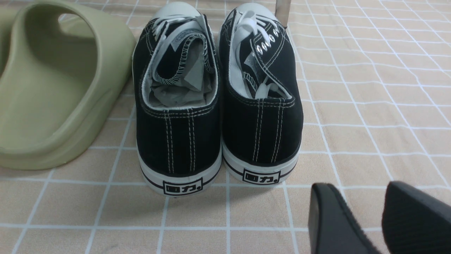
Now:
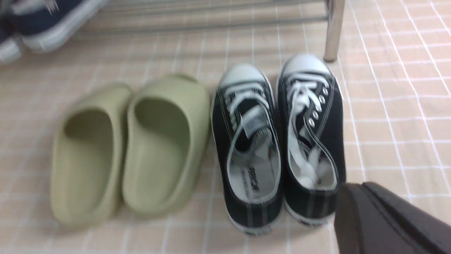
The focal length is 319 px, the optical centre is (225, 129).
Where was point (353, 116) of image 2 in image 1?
[306, 76]
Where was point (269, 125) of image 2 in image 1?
[208, 44]
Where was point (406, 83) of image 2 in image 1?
[360, 53]
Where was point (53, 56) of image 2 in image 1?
out of view
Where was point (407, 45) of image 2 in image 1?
[357, 25]
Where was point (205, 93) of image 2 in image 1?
[130, 34]
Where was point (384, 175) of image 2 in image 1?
[345, 133]
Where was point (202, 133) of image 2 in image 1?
[118, 72]
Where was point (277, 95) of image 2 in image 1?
[220, 44]
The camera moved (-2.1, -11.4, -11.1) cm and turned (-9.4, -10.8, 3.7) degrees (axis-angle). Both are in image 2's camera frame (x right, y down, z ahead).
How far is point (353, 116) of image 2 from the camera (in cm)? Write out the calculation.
Match in image 1: (306, 76)
Lens distortion: small
Corrected for the turn = (306, 76) rotated by (9.4, 10.8, -3.7) degrees = (374, 6)
Shift in y = 6 − 116 = -110 px
Pixels from centre = 6 − 129 = -123 px
Depth = (focal length × move down − pixels from centre × move ahead) ÷ shift = (319 × (-11.4) − (-123) × (-11.1)) ÷ (-110) = (-3636.6 − 1365.3) ÷ (-110) = -5001.9 ÷ (-110) = 45.5 cm
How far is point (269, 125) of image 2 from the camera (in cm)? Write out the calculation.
Match in image 1: (208, 44)
Lens distortion: small
Corrected for the turn = (208, 44) rotated by (9.4, 10.8, -3.7) degrees = (262, -17)
Shift in y = -17 − 125 = -142 px
Pixels from centre = -17 − 129 = -146 px
Depth = (focal length × move down − pixels from centre × move ahead) ÷ shift = (319 × (-11.4) − (-146) × (-11.1)) ÷ (-142) = (-3636.6 − 1620.6) ÷ (-142) = -5257.2 ÷ (-142) = 37.0 cm
